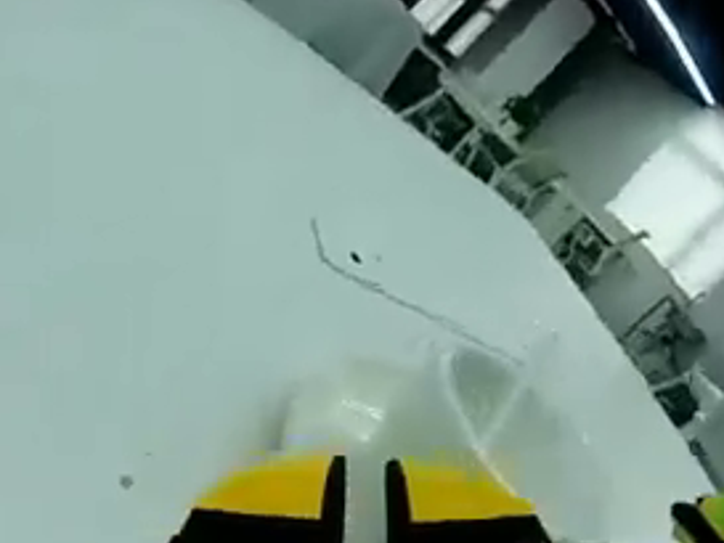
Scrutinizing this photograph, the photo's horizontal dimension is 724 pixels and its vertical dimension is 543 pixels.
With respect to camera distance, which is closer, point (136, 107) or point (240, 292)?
point (240, 292)

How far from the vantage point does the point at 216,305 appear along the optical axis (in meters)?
0.26

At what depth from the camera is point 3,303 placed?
16.7 cm

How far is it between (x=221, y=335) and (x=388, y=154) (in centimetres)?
52.2

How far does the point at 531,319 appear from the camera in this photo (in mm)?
644

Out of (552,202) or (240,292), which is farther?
(552,202)

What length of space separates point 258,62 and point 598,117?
20.036 ft

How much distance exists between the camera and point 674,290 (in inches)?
180.79

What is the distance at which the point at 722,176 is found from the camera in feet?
14.95

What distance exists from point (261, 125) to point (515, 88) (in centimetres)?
626.4

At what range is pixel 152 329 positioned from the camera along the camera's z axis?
216mm

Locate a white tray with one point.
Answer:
(481, 438)

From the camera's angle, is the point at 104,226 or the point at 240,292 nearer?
the point at 104,226

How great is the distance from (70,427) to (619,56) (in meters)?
6.94

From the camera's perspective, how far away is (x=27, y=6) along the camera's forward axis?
302 mm

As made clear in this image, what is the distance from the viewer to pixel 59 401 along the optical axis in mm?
161

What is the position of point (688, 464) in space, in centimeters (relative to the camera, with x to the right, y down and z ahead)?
(48.5, 30.4, 70.4)

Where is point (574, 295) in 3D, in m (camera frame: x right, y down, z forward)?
(0.387, 0.050, 0.975)
